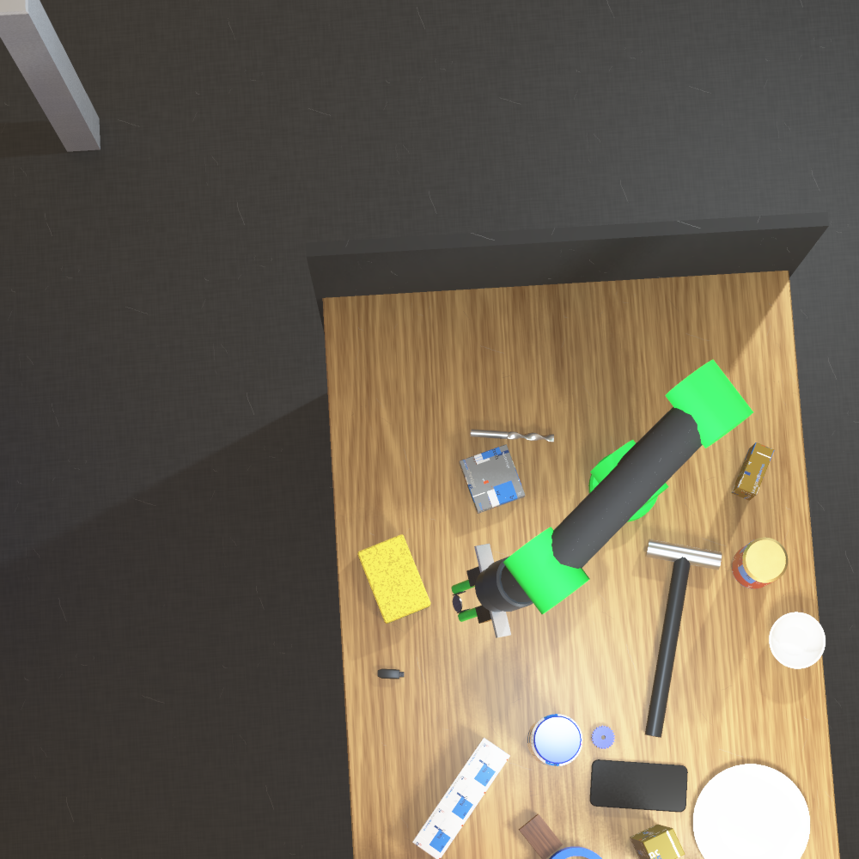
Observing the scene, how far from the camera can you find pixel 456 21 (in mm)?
4402

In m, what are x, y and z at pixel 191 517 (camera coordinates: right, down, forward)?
(-0.456, 0.169, 4.254)

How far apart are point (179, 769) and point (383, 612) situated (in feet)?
3.500

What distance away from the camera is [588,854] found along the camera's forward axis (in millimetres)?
3207

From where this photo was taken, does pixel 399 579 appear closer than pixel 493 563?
No

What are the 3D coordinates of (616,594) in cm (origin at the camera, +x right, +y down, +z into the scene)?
(27.9, 24.7, 331.1)

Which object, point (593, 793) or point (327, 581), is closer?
point (593, 793)

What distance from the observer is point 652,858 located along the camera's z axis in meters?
3.050

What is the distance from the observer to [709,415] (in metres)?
2.838

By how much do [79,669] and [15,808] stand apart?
285 millimetres

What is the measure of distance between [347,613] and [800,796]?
719 mm

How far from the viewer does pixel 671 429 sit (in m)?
2.859

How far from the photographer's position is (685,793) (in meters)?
3.259

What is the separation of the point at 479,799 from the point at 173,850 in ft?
3.655

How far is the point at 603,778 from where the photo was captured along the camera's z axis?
326.2 centimetres

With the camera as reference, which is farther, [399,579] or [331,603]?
[331,603]

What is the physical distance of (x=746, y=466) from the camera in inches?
128.87
